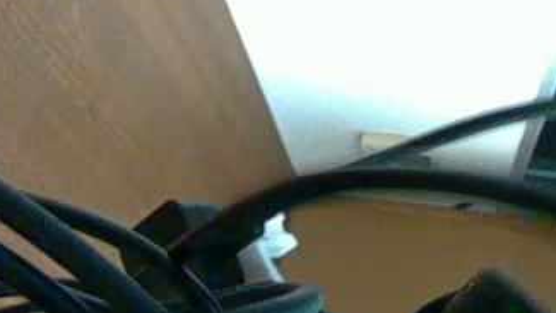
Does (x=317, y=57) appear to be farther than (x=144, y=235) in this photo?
Yes

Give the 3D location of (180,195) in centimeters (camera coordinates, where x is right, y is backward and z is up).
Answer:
(-10.9, -61.5, -4.5)

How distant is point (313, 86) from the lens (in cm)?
79.0

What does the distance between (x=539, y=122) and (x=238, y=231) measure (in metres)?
0.69

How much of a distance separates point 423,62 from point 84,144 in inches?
16.79

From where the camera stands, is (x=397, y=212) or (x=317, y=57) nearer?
(x=317, y=57)

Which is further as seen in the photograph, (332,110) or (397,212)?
(397,212)

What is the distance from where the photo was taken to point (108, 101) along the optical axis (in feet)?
1.55

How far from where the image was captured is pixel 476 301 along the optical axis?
20.7cm

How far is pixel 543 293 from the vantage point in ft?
2.95

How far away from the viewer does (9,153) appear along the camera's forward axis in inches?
14.58

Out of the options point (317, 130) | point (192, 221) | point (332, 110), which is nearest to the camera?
point (192, 221)

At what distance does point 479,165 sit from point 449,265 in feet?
0.65

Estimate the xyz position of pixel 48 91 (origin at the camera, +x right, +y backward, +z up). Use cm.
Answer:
(-16.6, -40.3, 4.6)

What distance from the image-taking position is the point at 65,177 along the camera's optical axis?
428 mm

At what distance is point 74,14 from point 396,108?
49.0 cm

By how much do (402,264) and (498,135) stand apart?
0.987 feet

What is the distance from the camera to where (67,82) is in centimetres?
42.2

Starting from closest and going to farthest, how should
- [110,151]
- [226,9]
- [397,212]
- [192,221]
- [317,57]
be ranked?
[192,221]
[110,151]
[226,9]
[317,57]
[397,212]

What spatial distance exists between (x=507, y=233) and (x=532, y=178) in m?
0.10

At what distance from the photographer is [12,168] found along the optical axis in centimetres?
37.5

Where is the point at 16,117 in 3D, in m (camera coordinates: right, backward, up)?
(-0.177, -0.375, 0.026)

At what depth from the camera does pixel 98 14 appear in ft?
1.48
